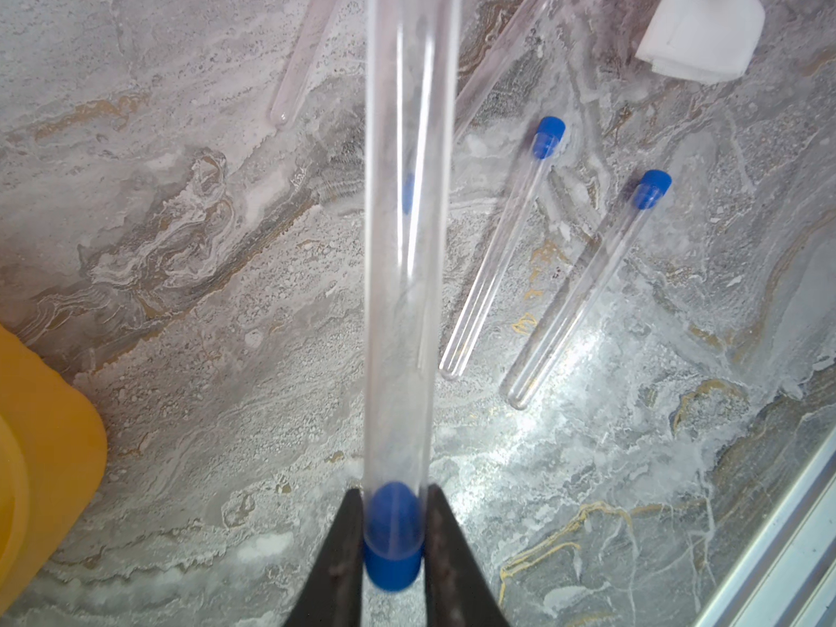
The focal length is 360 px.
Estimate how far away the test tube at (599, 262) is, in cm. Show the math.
Actual span: about 16.0 cm
Opposite edges: (509, 403), (658, 170)
Span in the image = sqrt((658 - 509)^2 + (403 - 170)^2) = 277 px
Distance = focal length * actual span / span in the image = 360 * 16.0 / 277 = 20.8 cm
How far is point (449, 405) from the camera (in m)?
0.222
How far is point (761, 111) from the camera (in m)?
0.238
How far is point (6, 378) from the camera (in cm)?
17.2
